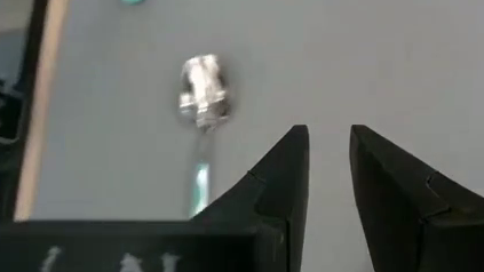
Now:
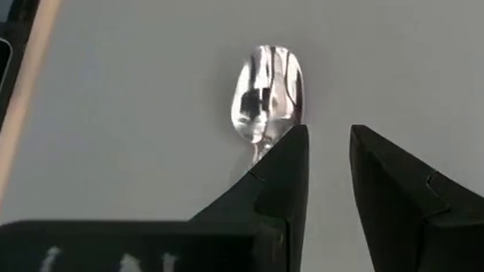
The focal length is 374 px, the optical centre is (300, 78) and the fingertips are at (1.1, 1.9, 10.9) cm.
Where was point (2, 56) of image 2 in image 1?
[18, 105]
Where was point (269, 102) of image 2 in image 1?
[203, 92]
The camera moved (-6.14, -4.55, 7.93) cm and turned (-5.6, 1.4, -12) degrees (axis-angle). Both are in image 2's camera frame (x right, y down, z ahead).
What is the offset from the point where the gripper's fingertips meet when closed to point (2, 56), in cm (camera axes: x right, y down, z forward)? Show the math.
Match in image 1: (18, 105)
Lens distortion: small
Corrected for the turn = (18, 105) rotated by (5.6, -1.4, 12) degrees = (6, 7)
Shift in y = 7 - 56 = -49 px
Pixels from centre = 7 - 78 = -71 px
Depth = (focal length × move down - pixels from centre × move ahead) / shift = (374 × (-4.55) - (-71) × 7.93) / (-49) = (-1701.7 - (-563.03)) / (-49) = -1138.67 / (-49) = 23.2 cm
Right of the camera ≈ -18.7 cm
Down from the camera ≈ -1.4 cm
From the fingertips = (right, down, depth) - fingertips = (-18.7, -1.4, 23.2) - (1.1, 1.9, 10.9) = (-19.8, -3.3, 12.3) cm
Between the fingers? no
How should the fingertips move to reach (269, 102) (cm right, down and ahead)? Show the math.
Match in image 1: (203, 92)
Lens distortion: small
Corrected for the turn = (203, 92) rotated by (5.6, -1.4, 12) degrees = (196, 34)
Shift in x = 196 - 269 = -73 px
Pixels from centre = 196 - 300 = -104 px
Depth = (focal length × move right - pixels from centre × move ahead) / shift = (374 × (-6.14) - (-104) × 7.93) / (-73) = (-2296.36 - (-824.72)) / (-73) = -1471.64 / (-73) = 20.2 cm
Right of the camera = (x - centre x) × depth / focal length = (269 - 300) × 20.2 / 374 = -1.7 cm
Down from the camera = (y - centre y) × depth / focal length = (102 - 78) × 20.2 / 374 = 1.3 cm
From the fingertips = (right, down, depth) - fingertips = (-1.7, 1.3, 20.2) - (1.1, 1.9, 10.9) = (-2.8, -0.6, 9.3) cm
Between the fingers? no
